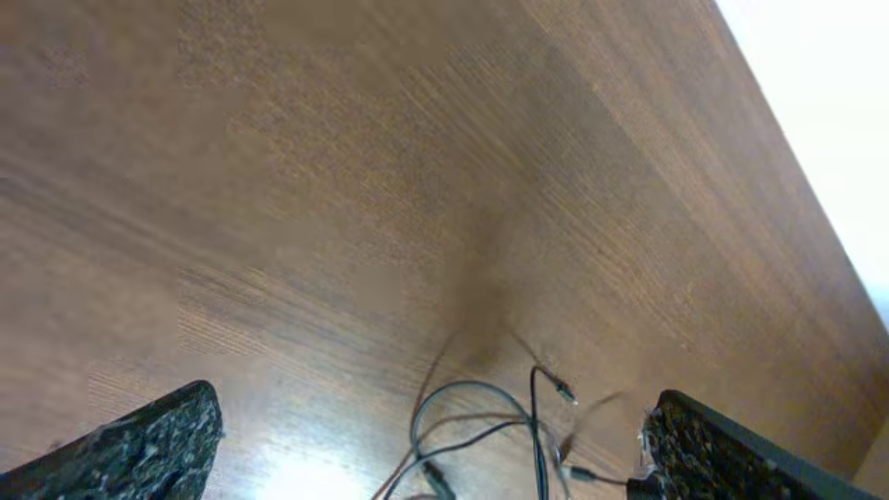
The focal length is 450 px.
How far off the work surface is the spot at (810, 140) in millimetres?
20 mm
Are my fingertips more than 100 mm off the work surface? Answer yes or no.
yes
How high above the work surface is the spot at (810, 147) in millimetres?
16 mm
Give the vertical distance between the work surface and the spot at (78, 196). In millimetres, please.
0 mm
